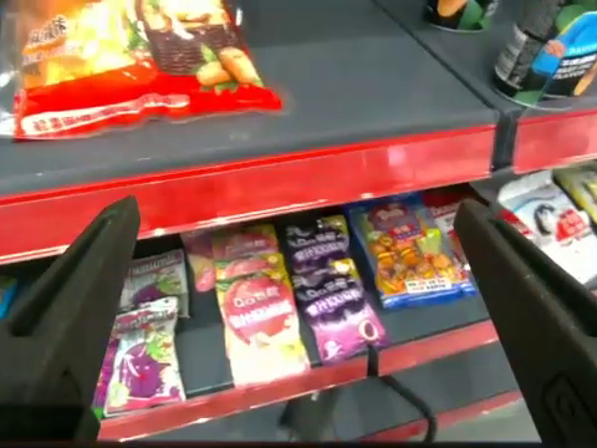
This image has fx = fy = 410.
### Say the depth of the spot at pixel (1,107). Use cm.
25.9 centimetres, roughly.

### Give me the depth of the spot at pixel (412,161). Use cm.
That's 29.6 centimetres.

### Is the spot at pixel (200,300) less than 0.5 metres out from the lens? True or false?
False.

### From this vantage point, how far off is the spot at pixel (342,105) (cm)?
Close to 30.4 centimetres.

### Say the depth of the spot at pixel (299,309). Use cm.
64.7 centimetres, roughly.

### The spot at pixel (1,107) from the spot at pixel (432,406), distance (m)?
My estimate is 1.033 metres.

